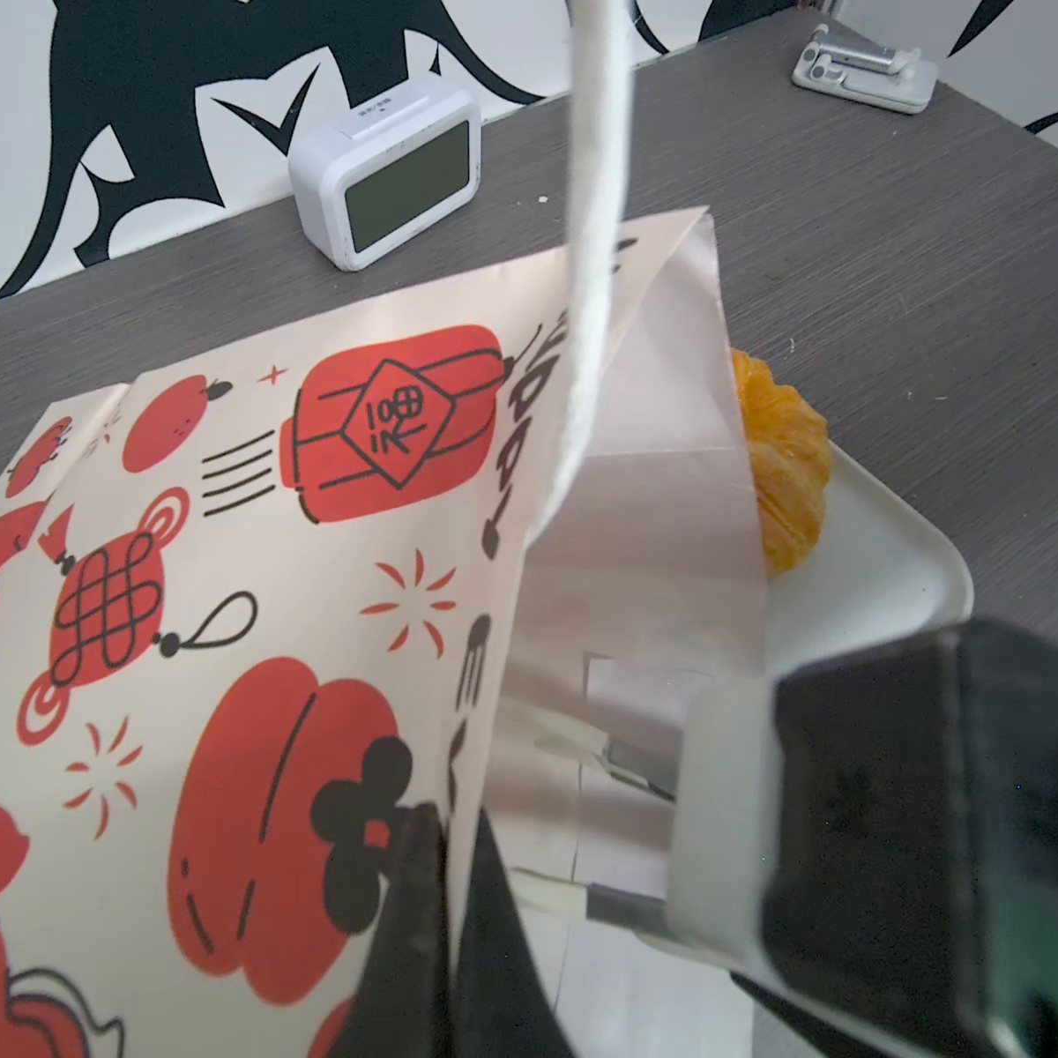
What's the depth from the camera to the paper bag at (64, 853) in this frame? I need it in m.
0.130
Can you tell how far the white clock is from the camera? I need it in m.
0.385
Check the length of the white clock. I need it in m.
0.141
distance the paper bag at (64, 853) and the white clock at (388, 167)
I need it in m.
0.380
